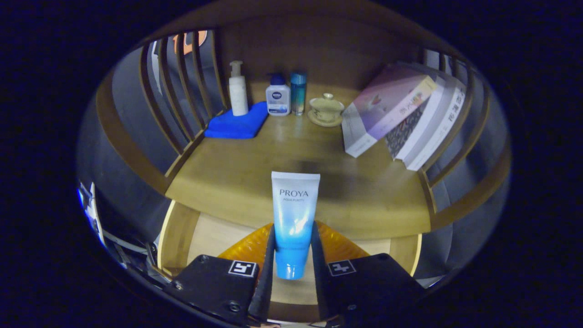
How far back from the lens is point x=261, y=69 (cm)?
Depth: 29.2 centimetres.
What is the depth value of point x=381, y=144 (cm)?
About 31.2 centimetres.
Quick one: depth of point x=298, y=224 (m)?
Roughly 0.122 metres from the viewpoint.
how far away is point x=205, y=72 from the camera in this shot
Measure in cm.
It's about 23.8 centimetres away.
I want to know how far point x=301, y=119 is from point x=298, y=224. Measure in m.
Roughly 0.322 metres.
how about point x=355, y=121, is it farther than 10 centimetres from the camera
yes
